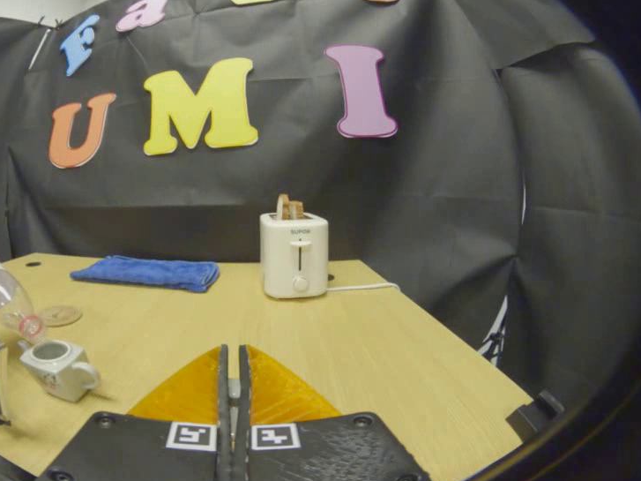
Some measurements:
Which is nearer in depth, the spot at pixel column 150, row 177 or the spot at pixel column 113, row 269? spot at pixel column 113, row 269
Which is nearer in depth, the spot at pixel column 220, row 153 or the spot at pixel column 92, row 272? spot at pixel column 92, row 272
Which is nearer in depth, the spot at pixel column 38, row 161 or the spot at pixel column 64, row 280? spot at pixel column 64, row 280
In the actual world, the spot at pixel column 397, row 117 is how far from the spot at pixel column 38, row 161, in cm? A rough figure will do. 125
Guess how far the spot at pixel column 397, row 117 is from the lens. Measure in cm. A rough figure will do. 65
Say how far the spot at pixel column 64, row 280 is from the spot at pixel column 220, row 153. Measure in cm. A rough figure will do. 58
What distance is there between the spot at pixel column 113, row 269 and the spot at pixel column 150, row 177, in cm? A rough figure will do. 34
